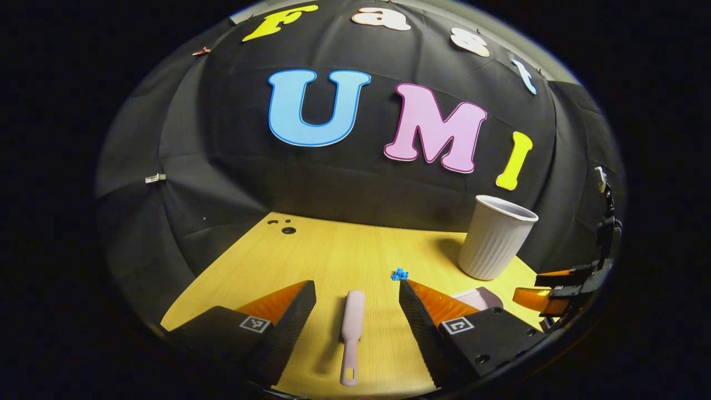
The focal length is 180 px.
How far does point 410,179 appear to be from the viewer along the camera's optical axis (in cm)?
56.9

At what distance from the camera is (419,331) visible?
0.257 feet

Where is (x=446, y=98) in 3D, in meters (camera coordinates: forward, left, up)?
(0.424, -0.295, 0.385)

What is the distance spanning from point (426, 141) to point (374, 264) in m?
0.460

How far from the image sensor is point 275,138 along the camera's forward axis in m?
0.523

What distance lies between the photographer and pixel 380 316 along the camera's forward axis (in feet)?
1.037

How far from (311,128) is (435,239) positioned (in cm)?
64.3

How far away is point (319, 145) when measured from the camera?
0.524 metres

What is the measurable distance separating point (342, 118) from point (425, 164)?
312 mm

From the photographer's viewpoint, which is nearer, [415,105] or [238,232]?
[415,105]

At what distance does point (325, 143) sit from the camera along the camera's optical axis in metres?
0.521

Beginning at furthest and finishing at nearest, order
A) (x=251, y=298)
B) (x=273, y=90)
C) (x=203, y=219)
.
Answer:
(x=203, y=219) > (x=273, y=90) > (x=251, y=298)

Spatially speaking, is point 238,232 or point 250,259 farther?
point 238,232

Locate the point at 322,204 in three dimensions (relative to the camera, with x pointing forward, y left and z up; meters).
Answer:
(0.666, 0.125, -0.006)

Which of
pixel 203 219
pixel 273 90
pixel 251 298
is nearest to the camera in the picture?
pixel 251 298

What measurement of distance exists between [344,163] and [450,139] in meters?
0.364

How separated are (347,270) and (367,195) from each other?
29.6 cm

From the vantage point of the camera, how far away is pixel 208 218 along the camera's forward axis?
637mm

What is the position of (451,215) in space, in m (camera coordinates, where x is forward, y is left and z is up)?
(0.629, -0.382, -0.054)

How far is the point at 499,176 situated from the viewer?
0.521 m

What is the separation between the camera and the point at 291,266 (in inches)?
18.08

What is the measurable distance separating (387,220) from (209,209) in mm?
812

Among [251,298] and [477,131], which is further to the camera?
[477,131]
